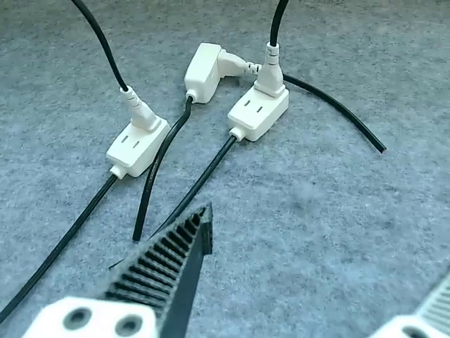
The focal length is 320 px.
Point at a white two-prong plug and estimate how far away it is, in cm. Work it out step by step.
Pixel: (133, 151)
Endpoints: (130, 175), (146, 103)
Size in the image = sqrt((146 - 130)^2 + (175 - 103)^2) = 74 px
Physical size: about 5.4 cm
Depth = focal length * physical size / size in the image = 320 * 5.4 / 74 = 23.4 cm
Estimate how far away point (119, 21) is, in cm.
35.3
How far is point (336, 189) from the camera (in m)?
0.219
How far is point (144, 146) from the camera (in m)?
0.234
